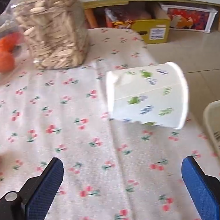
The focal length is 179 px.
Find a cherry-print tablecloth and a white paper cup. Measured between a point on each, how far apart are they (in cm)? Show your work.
Cherry-print tablecloth: at (97, 211), depth ≈ 15.8 cm
White paper cup: at (147, 96), depth ≈ 17.9 cm
Offset across the image ≈ 12.6 cm
Depth offset = 17.9 − 15.8 = 2.1 cm
Straight-line distance = √(offset across the image² + depth offset²) = √(12.6² + 2.1²) = 12.8 cm
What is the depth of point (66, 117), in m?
0.217
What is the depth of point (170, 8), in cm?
78.7
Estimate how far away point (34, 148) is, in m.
0.194
